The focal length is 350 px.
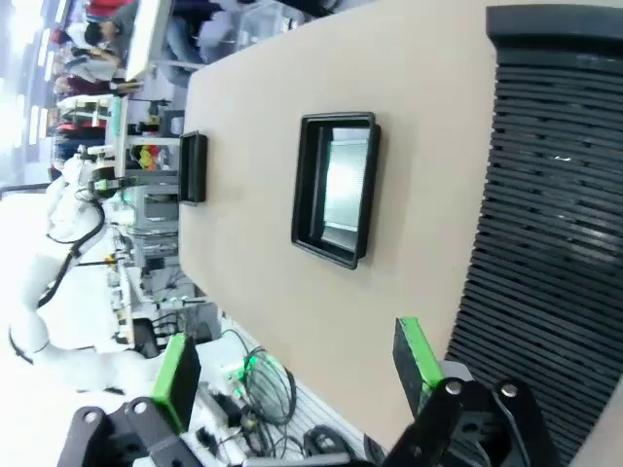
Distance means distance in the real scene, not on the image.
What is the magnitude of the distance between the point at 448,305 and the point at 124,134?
2286mm

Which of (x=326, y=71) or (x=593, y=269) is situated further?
(x=326, y=71)

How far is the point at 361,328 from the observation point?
460mm

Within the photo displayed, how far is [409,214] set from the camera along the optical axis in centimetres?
39.0

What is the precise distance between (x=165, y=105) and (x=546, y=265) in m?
4.87

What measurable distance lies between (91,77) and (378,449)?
5947mm

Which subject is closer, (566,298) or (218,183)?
(566,298)

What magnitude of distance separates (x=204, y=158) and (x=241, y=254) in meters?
0.28

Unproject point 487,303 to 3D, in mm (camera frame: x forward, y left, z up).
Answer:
(301, -164, -58)

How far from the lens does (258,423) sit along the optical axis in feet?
3.20

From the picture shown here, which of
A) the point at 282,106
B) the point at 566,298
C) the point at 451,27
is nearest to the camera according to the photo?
the point at 566,298

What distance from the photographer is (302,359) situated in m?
0.57

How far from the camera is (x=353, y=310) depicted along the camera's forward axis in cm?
46.9

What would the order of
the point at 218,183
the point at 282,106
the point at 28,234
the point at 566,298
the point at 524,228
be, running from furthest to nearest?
the point at 28,234 → the point at 218,183 → the point at 282,106 → the point at 524,228 → the point at 566,298

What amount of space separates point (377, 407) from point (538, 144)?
0.38 meters

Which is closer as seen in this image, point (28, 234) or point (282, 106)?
point (282, 106)

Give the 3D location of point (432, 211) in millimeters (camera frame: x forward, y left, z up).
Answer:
(365, -128, 33)

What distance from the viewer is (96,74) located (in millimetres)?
4319

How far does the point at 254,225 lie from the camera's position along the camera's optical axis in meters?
0.67

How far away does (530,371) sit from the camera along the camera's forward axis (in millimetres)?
263

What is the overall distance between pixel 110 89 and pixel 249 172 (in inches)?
217.49

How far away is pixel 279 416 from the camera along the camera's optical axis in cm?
92.5

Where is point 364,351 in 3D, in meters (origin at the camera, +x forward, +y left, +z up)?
(0.457, -0.068, -0.149)
